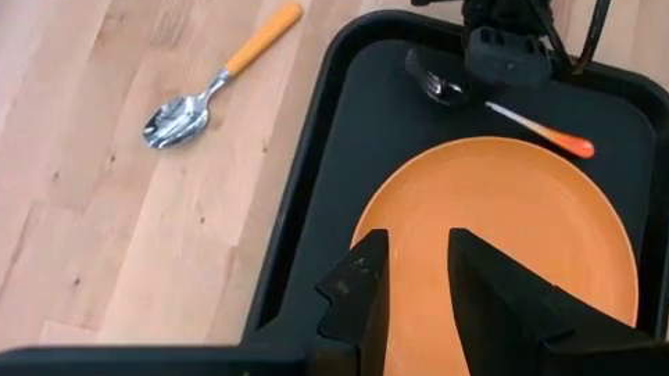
Prompt: Is the gripper to the left or right of the plate seen at 496,186 in the image?
Response: left

Prompt: From the spoon seen at 178,122, is the gripper toward the right or left edge of the image?
Response: right

Prompt: To reach the tray seen at 375,122 in this image, which way should the plate seen at 496,186 go vertically?
Response: up

Prompt: To line up with the tray seen at 375,122, should the gripper slide right or left?
Response: left

Prompt: To bring the plate seen at 496,186 over to the spoon seen at 178,122, does the robot need to move it down or up in the image?
Response: up

